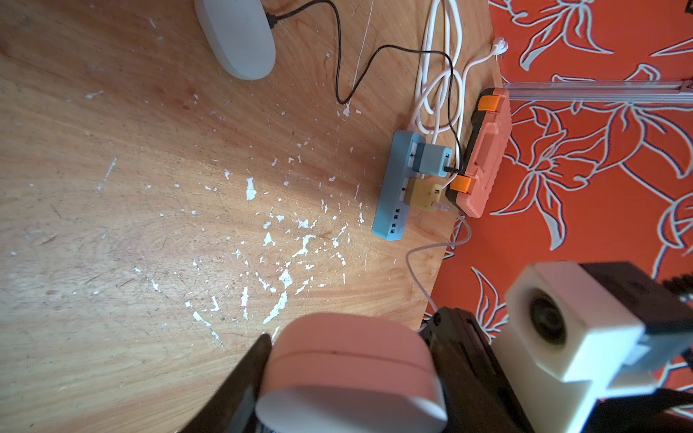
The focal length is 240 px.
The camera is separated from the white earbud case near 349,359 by 6.7 cm.
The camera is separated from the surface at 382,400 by 6.5 cm.
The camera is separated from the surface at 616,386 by 9.4 cm.
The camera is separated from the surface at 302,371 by 6.5 cm.
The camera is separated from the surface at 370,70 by 29.7 cm.
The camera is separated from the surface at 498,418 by 6.0 cm.
